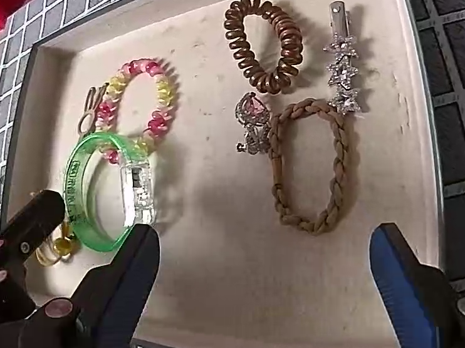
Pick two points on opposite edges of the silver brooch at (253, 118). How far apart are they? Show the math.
Actual size ≈ 3.2 cm
Endpoints: (253, 92), (253, 154)
Apparent size = 154 - 92 = 62 px
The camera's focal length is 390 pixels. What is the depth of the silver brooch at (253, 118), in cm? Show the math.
Distance from the camera = focal length · actual size / apparent size = 390 · 3.2 / 62 = 20.1 cm
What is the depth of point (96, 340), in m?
0.067
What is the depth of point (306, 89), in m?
0.199
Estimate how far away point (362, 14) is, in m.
0.199
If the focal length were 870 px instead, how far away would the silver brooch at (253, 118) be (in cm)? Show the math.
Distance from the camera = focal length · actual size / apparent size = 870 · 3.2 / 62 = 44.9 cm
